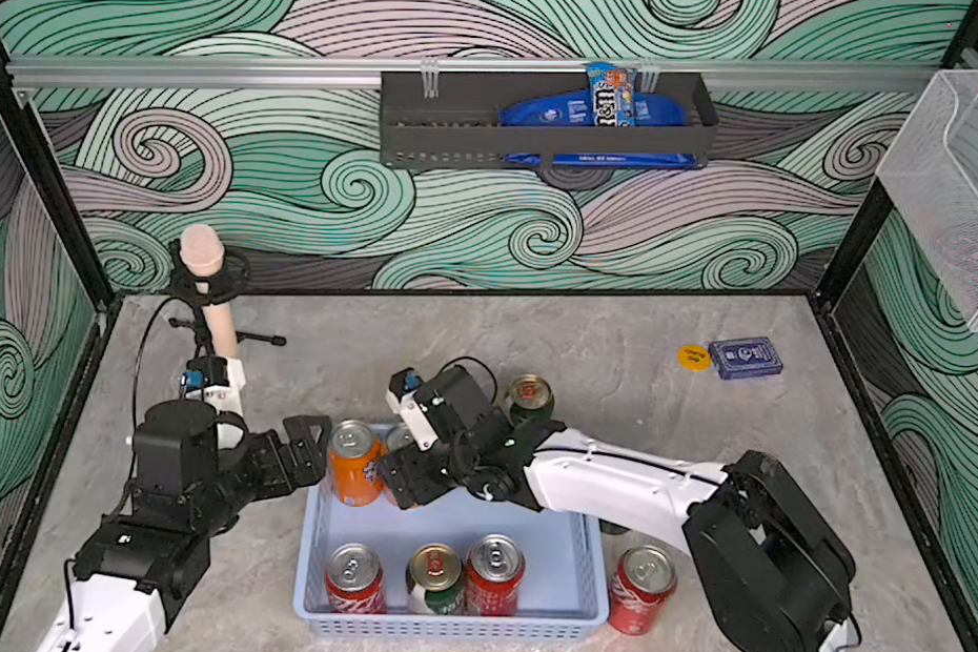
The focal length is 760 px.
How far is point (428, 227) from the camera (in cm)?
118.4
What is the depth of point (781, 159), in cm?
109.7
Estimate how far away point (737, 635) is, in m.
0.561
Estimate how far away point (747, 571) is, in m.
0.514
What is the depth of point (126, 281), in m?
1.262
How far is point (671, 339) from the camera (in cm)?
118.3
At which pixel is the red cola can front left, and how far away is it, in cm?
(354, 573), 80.9 cm
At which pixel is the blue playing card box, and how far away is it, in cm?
(753, 355), 113.3 cm
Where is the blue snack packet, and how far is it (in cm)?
(613, 96), 91.9 cm
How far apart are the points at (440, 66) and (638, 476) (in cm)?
60.4
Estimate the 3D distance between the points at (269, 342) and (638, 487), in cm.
71.6
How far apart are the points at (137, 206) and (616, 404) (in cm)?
77.8
